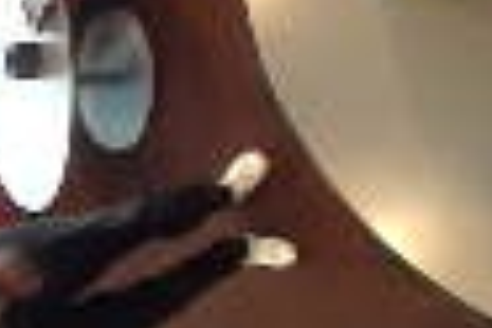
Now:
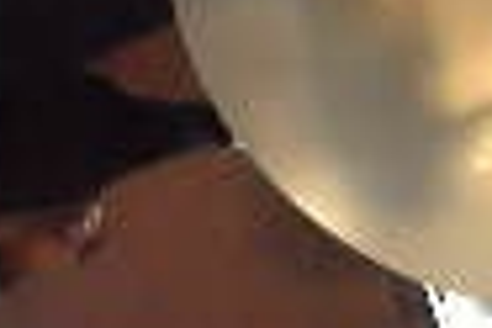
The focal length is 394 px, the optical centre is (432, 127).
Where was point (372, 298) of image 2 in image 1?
[466, 317]
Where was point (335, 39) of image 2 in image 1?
[430, 67]
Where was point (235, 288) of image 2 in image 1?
[327, 292]
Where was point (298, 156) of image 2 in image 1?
[392, 191]
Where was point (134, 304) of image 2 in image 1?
[228, 302]
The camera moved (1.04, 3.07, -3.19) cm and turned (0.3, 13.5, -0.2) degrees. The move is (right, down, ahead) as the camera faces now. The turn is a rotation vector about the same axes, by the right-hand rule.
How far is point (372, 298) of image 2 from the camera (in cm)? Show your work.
Same point in image 1: (466, 317)
Lens distortion: too large to triangulate
Depth ≈ 115.5 cm
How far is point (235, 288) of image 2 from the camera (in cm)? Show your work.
Same point in image 1: (327, 292)
Lens distortion: too large to triangulate
Depth ≈ 113.8 cm
